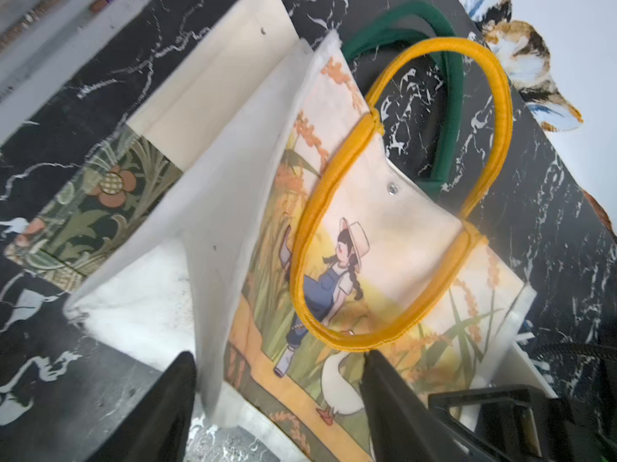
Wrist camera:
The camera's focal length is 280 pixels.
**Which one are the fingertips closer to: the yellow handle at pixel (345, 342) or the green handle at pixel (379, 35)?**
the yellow handle

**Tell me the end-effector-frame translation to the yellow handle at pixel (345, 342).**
0.053 m right, 0.114 m down and 0.100 m forward

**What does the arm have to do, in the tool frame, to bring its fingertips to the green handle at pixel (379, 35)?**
0.102 m right, 0.103 m up and 0.277 m forward

